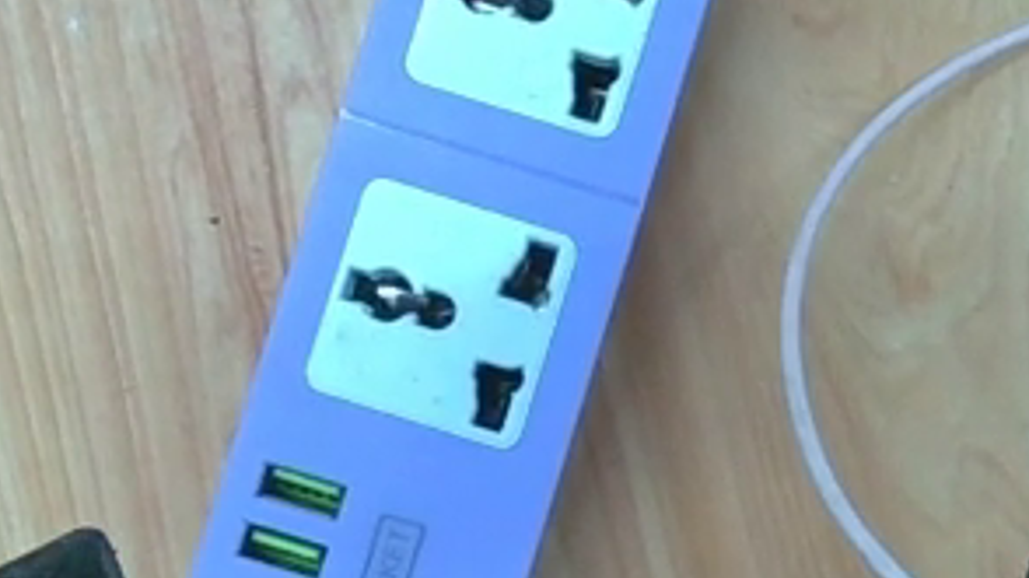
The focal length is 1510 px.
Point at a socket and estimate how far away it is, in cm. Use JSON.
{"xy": [481, 190], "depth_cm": 22.9}
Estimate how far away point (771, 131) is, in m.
0.261
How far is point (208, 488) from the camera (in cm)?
25.6
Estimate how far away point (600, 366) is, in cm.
25.9
